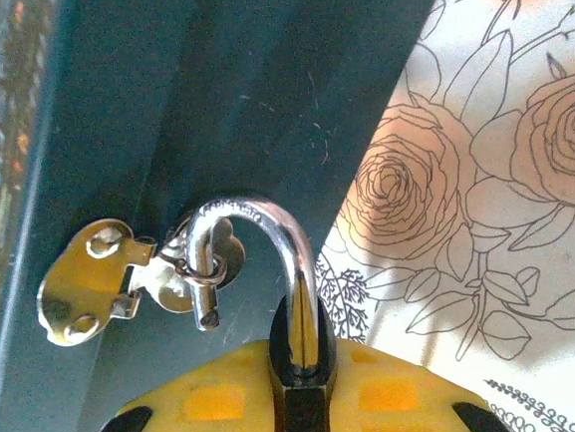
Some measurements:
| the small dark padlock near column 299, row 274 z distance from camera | 2.9 in |
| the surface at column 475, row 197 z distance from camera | 3.3 in |
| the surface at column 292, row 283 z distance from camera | 2.9 in |
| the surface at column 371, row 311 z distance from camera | 3.9 in |
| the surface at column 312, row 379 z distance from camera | 2.9 in |
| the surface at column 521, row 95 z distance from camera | 3.1 in |
